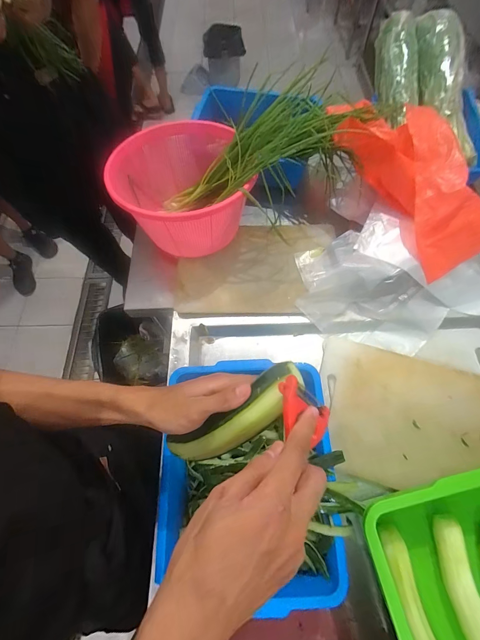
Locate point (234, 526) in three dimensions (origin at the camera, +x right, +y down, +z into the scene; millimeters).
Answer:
(-3, 134, 184)

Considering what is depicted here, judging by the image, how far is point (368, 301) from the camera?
1.825 ft

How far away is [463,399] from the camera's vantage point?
494 mm

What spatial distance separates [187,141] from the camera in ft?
2.08

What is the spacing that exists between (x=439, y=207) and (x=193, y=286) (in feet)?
1.56

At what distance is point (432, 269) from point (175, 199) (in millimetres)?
564

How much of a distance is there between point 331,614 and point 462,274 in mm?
620

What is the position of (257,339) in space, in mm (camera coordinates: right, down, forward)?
(36, 39, 575)

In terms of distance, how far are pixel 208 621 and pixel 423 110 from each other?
0.82 meters

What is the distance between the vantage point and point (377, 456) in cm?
46.9

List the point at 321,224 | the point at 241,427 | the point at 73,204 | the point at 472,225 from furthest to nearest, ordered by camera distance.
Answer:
the point at 73,204
the point at 321,224
the point at 472,225
the point at 241,427

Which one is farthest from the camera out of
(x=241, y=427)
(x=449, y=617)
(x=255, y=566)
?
(x=449, y=617)

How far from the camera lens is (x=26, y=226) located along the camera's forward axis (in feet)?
5.28

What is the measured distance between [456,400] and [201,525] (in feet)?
1.66

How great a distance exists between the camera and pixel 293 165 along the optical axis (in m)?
0.64

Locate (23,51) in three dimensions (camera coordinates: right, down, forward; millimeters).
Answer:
(-416, -515, 544)

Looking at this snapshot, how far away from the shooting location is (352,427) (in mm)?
490

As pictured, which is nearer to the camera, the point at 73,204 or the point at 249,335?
the point at 249,335

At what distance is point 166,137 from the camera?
61.6 centimetres

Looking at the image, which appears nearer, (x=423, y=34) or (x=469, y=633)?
(x=469, y=633)

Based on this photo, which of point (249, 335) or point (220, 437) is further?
point (249, 335)

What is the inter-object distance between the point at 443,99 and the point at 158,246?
0.69 meters

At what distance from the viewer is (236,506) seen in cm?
19.4
